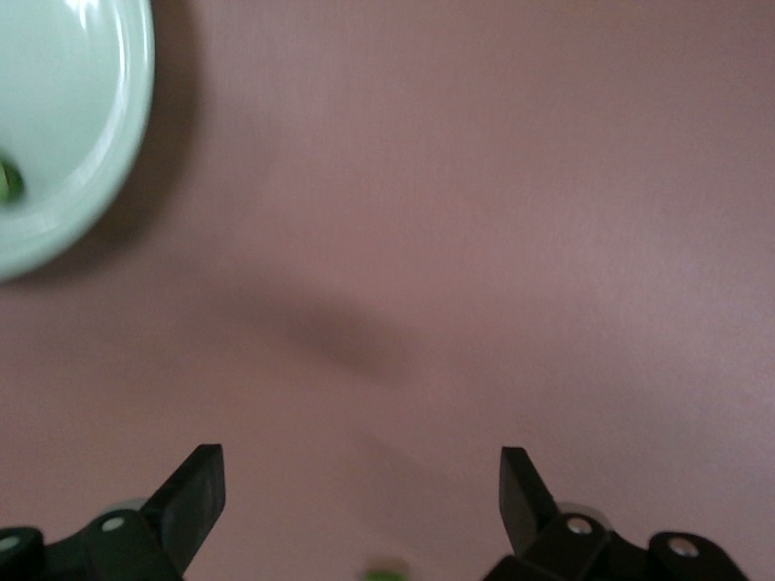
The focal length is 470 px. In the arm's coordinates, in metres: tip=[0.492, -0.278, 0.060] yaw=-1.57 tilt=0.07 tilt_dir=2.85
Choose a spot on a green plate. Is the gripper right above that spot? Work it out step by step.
Green plate: pixel (76, 57)
Spot straight below the gripper: (373, 400)
Gap right in the image ~ -0.124 m
Gap up in the image ~ 0.160 m
Image right, in the arm's axes = (cos(yaw), sin(yaw)) = (cos(-1.57), sin(-1.57)) = (0.001, -1.000)
Image up, in the arm's axes = (-sin(yaw), cos(yaw)) = (1.000, 0.001)
Move = gap right * image right + gap up * image up = -0.124 * (0.001, -1.000) + 0.160 * (1.000, 0.001) = (0.160, 0.124) m
Target = tip + move = (0.492, -0.278) + (0.160, 0.124) = (0.652, -0.154) m
Length of the move = sqrt(0.160**2 + 0.124**2) = 0.202 m
Lined up (within 0.02 m)? 0.202 >= 0.02, so no
